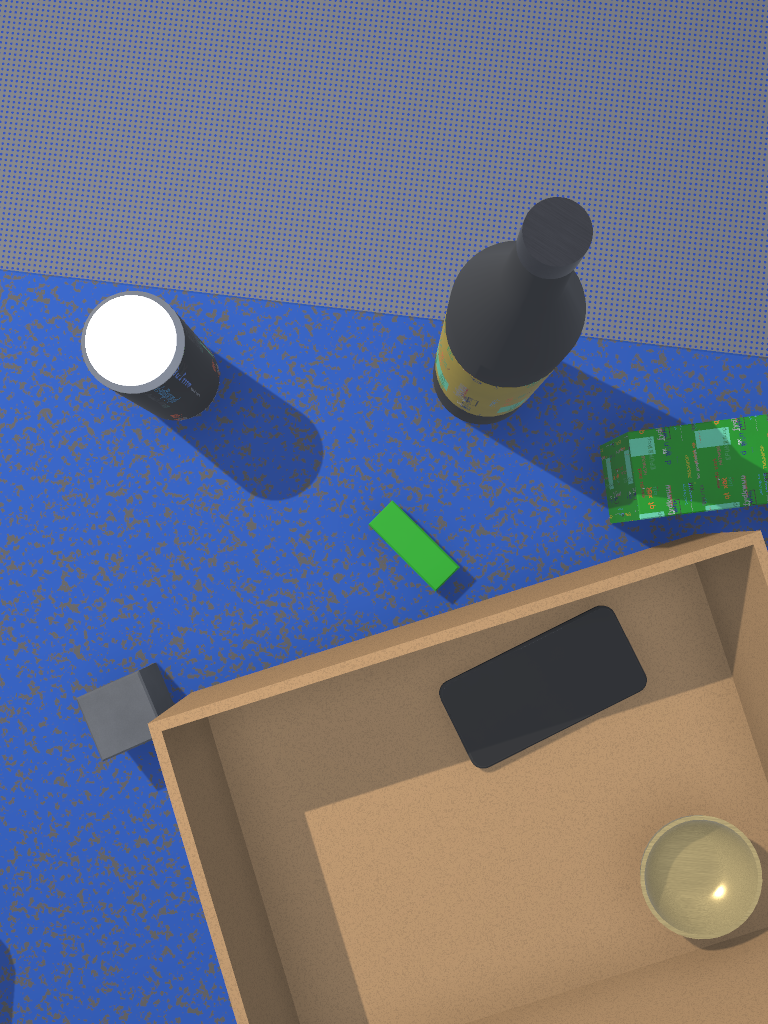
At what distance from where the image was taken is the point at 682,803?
65.0 centimetres

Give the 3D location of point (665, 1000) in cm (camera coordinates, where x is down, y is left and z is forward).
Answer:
(33.5, -19.3, 59.6)

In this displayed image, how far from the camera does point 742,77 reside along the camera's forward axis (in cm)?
163.4

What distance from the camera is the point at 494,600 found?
0.633 meters

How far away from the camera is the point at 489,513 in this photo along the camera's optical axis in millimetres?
664

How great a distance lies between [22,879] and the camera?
654mm

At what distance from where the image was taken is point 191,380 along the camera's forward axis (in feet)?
1.939

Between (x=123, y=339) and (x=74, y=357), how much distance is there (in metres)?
0.144

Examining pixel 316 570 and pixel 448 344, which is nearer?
pixel 448 344

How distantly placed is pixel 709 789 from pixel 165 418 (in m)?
0.495

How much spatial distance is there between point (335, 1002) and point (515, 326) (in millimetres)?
511

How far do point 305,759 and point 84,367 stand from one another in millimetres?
344

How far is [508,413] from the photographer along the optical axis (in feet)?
2.084

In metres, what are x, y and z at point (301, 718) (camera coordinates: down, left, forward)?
(0.156, 0.062, 0.655)

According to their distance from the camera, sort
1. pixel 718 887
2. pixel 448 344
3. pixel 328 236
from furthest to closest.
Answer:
pixel 328 236 > pixel 718 887 > pixel 448 344

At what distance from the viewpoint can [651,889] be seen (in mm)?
633

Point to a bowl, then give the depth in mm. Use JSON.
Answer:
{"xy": [700, 876], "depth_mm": 644}

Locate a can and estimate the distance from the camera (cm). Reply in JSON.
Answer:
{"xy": [149, 356], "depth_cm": 54.8}

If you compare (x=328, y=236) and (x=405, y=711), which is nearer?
(x=405, y=711)
